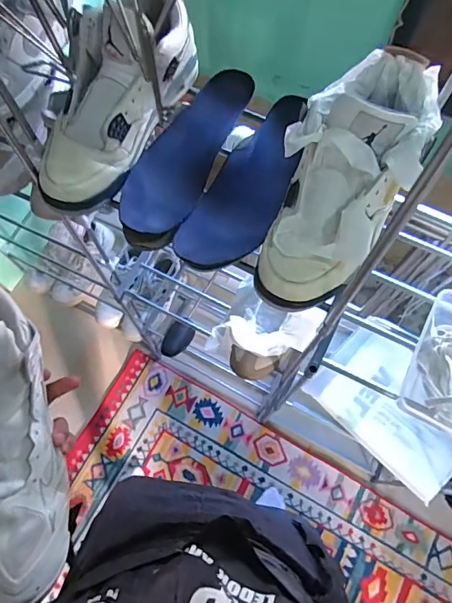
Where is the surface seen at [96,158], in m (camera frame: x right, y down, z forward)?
(-0.147, -0.162, 0.503)

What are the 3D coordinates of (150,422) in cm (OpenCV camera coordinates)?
(-25.7, 41.1, 151.0)

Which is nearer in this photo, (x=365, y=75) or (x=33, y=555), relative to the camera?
(x=33, y=555)

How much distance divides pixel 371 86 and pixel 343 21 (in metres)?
1.360

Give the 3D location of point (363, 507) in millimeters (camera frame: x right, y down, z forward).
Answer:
(435, 655, 1405)

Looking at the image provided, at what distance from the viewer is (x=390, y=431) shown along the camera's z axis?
3.280ft

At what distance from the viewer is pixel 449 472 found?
0.967 meters

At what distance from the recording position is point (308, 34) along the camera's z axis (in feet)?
5.471

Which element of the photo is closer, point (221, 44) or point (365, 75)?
point (365, 75)

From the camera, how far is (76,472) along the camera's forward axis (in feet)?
4.795

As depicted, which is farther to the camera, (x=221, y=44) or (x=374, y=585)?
(x=221, y=44)

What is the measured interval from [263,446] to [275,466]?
0.242ft

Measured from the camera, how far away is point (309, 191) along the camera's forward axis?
1.546 ft

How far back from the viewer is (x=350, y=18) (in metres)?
1.541

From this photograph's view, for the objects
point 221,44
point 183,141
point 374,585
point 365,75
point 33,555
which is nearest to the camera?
point 33,555

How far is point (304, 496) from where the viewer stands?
1.414m

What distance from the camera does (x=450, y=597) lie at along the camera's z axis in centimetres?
131.8

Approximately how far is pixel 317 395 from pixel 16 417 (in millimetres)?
768

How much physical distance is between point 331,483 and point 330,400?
548mm

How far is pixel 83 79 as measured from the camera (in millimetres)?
516

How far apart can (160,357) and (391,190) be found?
1.208 metres

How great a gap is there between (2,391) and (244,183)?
0.352 m

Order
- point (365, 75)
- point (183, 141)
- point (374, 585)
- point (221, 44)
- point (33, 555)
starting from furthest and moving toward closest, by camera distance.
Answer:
1. point (221, 44)
2. point (374, 585)
3. point (183, 141)
4. point (365, 75)
5. point (33, 555)
